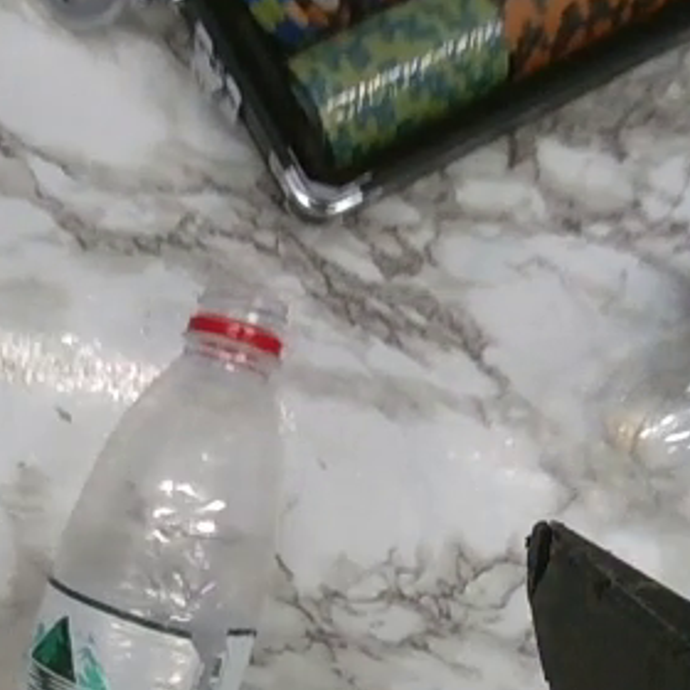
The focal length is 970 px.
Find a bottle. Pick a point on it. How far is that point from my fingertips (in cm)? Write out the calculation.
Where the fingertips would meet: pixel (253, 545), depth ≈ 14.9 cm
Bottle: pixel (136, 656), depth ≈ 26.9 cm
Forward = object depth - fingertip depth = 26.9 - 14.9 = 12.0 cm
Right of the fingertips ≈ -3.8 cm
Down from the fingertips ≈ 4.6 cm
Total distance = √(forward² + right² + down²) = √(12.0² + (-3.8)² + 4.6²) = 13.4 cm
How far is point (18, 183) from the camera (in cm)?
33.5
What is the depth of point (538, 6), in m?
0.310
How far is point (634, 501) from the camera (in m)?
0.352
